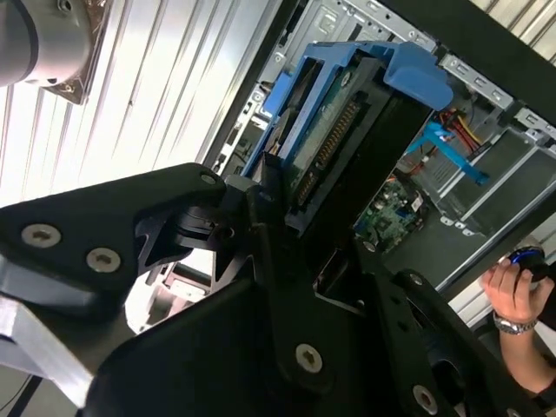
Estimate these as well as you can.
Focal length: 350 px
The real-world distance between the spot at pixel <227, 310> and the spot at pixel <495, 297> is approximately 28 in.
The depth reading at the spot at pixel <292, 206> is 5 in.
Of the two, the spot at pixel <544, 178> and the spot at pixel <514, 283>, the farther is the spot at pixel <514, 283>.
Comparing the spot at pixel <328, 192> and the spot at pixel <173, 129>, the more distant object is the spot at pixel <173, 129>.
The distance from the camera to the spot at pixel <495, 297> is 24 in.
